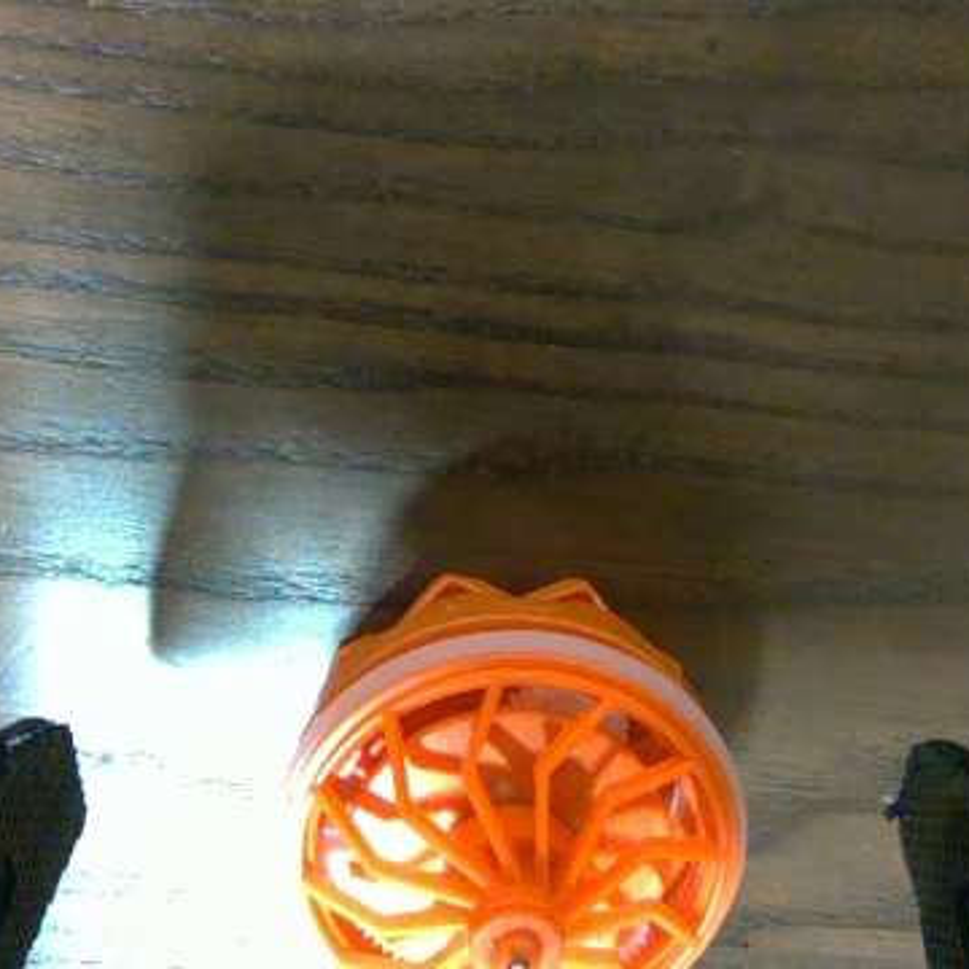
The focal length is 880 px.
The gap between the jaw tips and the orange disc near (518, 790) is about 0.5 cm.
